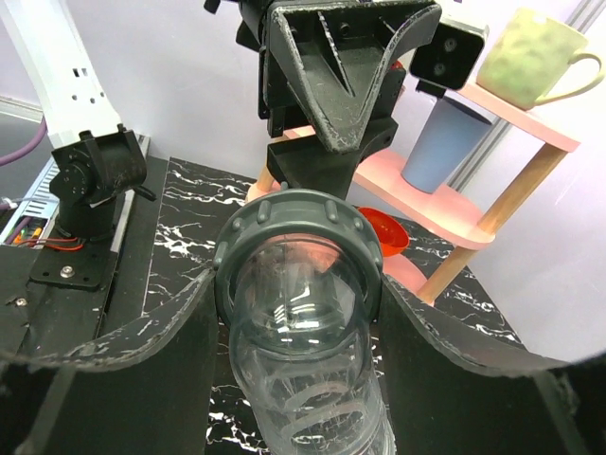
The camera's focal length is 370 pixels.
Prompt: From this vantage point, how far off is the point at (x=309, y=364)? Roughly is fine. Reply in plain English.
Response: I'd say 5 inches.

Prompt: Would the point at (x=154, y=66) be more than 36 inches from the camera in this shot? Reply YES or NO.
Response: NO

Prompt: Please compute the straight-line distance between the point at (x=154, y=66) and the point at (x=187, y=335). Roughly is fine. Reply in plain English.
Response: About 27 inches apart.

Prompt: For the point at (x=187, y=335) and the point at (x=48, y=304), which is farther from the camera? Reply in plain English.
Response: That's the point at (x=48, y=304).

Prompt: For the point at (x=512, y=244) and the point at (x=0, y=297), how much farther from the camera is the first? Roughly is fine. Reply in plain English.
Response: The point at (x=512, y=244) sits 16 inches further back.

